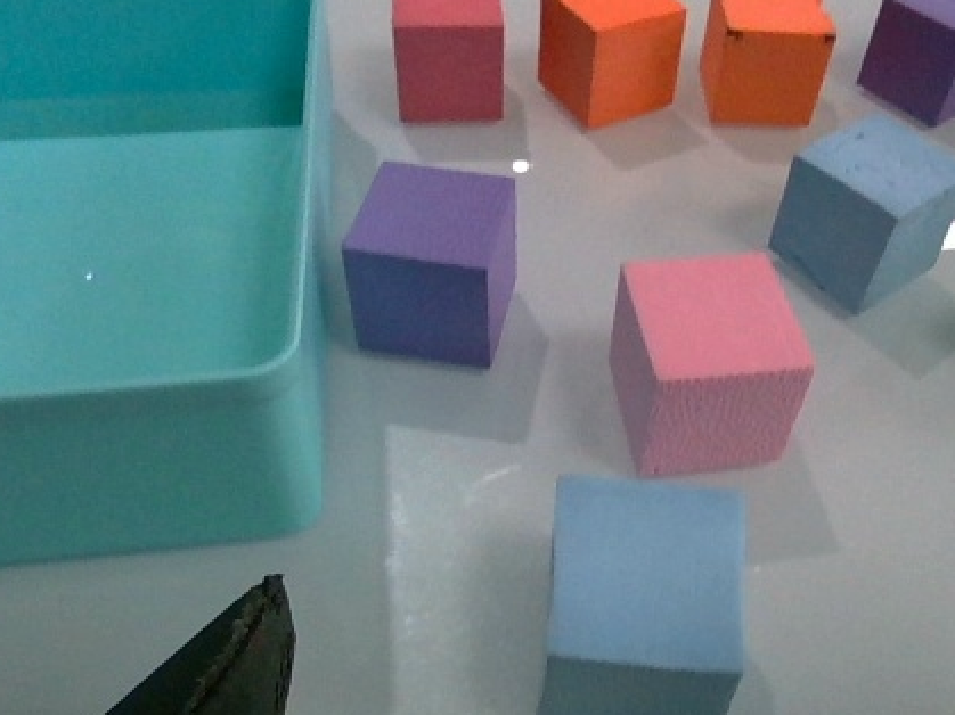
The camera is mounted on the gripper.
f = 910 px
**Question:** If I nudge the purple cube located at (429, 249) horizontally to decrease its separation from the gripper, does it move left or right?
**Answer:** Right

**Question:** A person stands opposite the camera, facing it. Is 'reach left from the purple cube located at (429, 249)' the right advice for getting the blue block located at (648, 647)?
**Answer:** Yes

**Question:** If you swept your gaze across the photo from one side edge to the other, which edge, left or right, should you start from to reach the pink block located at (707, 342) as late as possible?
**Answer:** Left

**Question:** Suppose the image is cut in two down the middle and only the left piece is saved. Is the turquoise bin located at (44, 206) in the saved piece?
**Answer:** Yes

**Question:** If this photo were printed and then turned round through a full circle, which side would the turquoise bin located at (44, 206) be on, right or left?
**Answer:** Left

